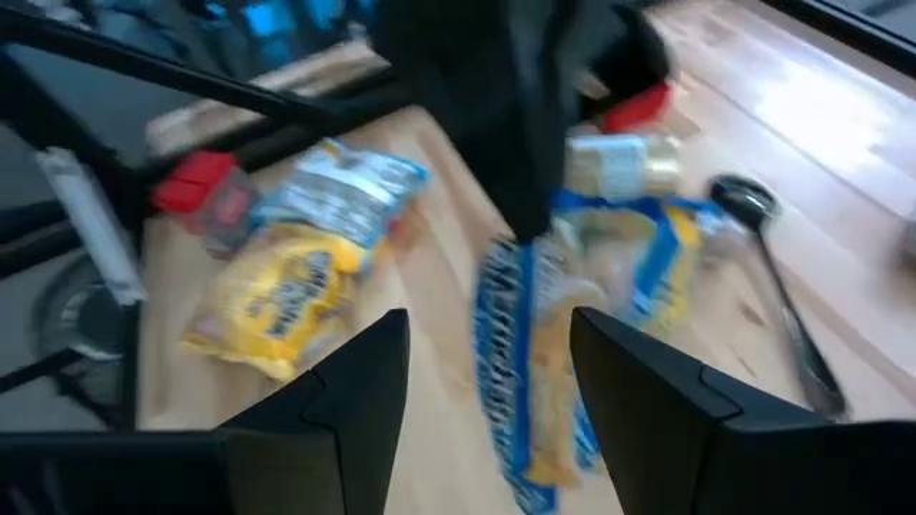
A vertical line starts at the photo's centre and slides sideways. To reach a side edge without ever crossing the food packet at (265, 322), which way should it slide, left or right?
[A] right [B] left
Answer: [A]
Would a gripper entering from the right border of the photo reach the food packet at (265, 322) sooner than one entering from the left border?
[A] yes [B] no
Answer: [B]
